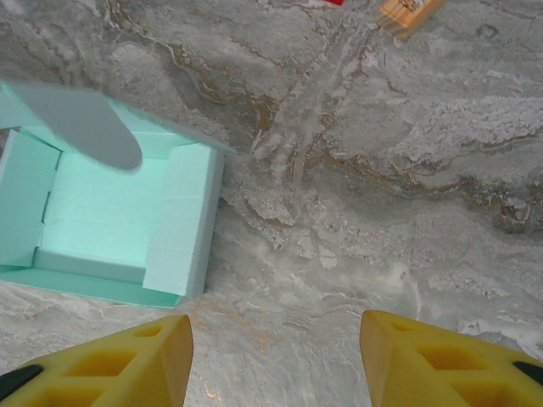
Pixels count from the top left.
What depth would a depth sensor at the camera report for the small wooden block near (400,17)? (Unit: m)
=> 0.244 m
Calculate the end-effector-frame translation, excluding approach, that aligns the gripper with the small wooden block near (400,17). (Unit: m)
=> Right: 0.095 m, up: 0.093 m
Could you estimate how far the paper box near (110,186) is from the fingertips of the gripper? (Unit: m)
=> 0.221 m
